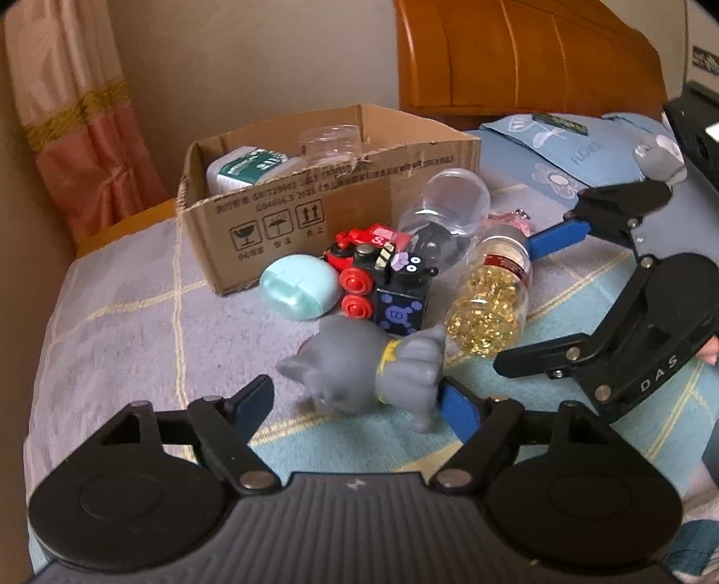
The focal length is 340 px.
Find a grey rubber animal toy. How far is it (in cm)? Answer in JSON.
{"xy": [350, 365], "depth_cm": 13.1}
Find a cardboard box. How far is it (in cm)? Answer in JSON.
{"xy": [238, 232], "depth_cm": 21.6}
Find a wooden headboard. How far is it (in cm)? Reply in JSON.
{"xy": [470, 57], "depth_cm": 69.5}
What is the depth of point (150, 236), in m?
0.319
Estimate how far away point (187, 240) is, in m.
0.306
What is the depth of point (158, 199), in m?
0.666
